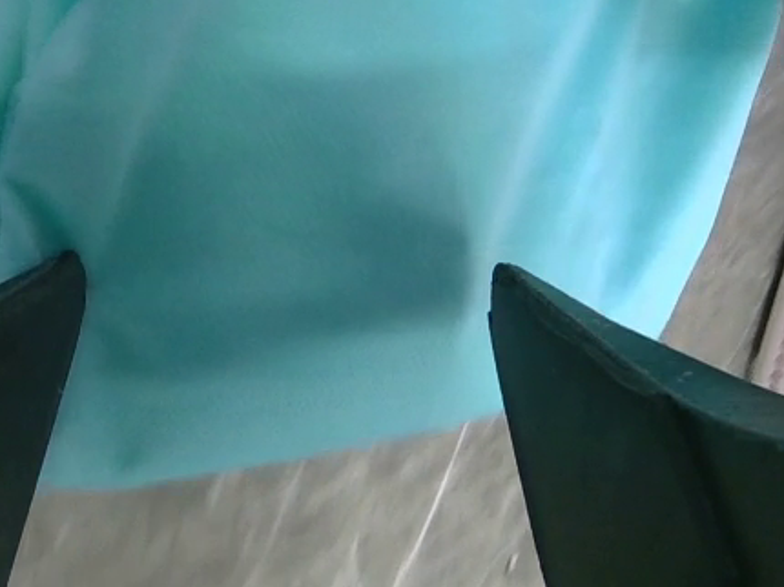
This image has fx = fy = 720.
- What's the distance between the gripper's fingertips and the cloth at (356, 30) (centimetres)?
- 5.8 cm
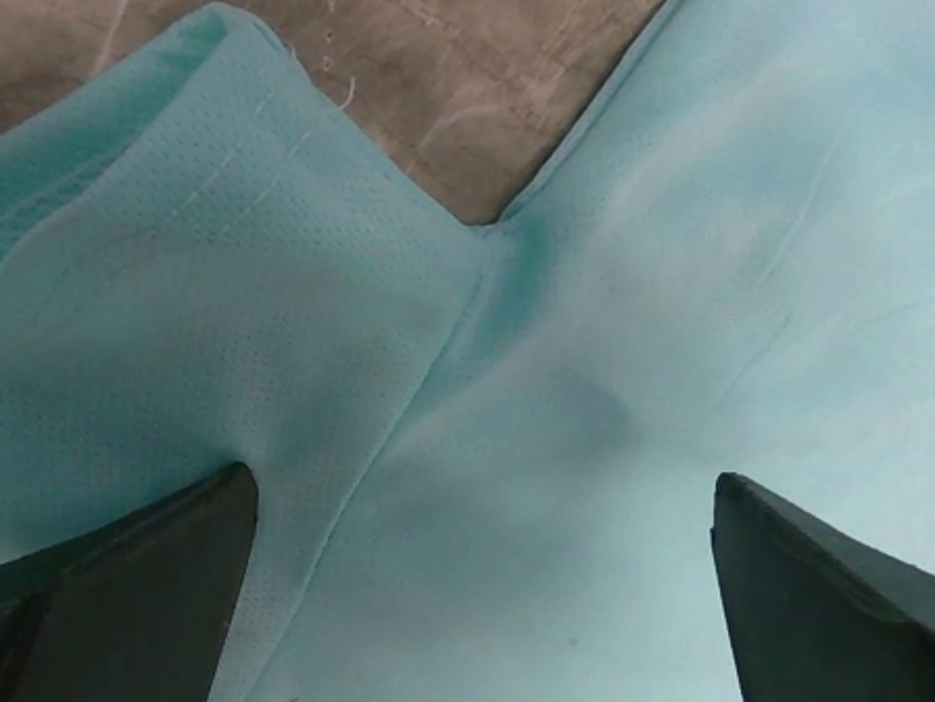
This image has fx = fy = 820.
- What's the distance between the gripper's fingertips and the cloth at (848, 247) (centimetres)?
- 11.1 cm
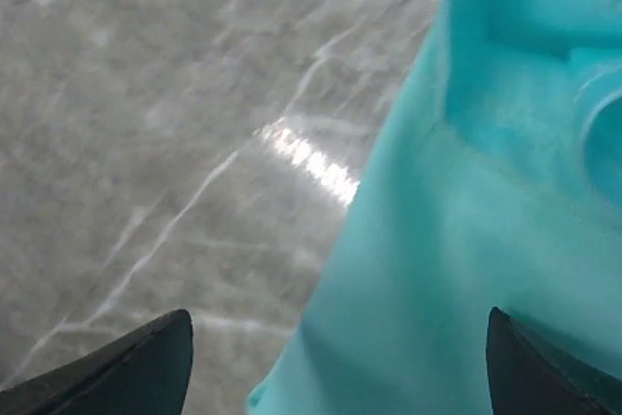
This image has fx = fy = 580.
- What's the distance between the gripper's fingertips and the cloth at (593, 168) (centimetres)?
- 7.2 cm
